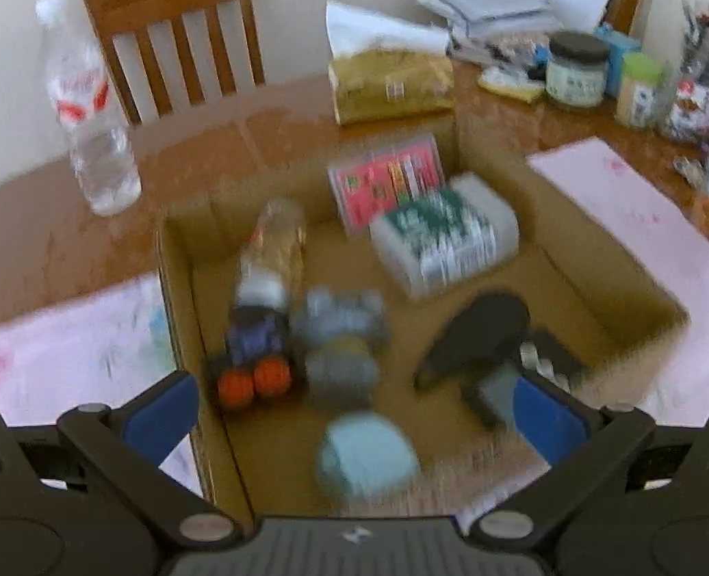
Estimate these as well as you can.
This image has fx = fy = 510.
When you look at this picture and think about how far things are from the camera, which would you say is nearer, point (590, 252) or point (454, 9)?
(1) point (454, 9)
(2) point (590, 252)
Answer: (2)
Let me know the depth of point (356, 68).
(1) 20 inches
(2) 10 inches
Answer: (1)
How far is point (267, 201) from me, looking through this camera?
(1) 14 inches
(2) 9 inches
Answer: (1)
If I'm looking through this camera, how far away is point (413, 341)?
(1) 12 inches
(2) 7 inches
Answer: (1)
Give the depth of point (333, 319) relative to the camera.
(1) 2 inches
(2) 4 inches
(3) 7 inches
(4) 11 inches
Answer: (4)
What's the depth to point (224, 232)?
(1) 25 inches
(2) 14 inches
Answer: (2)
Work out how far point (356, 68) is from point (333, 319).
(1) 13 inches
(2) 28 inches
(3) 59 inches
(4) 6 inches
Answer: (1)
